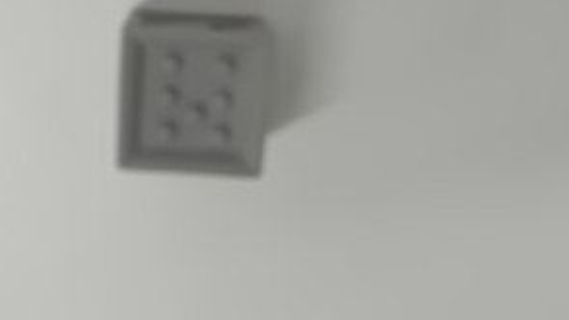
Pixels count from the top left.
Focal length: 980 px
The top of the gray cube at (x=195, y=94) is 5 centimeters above the table.
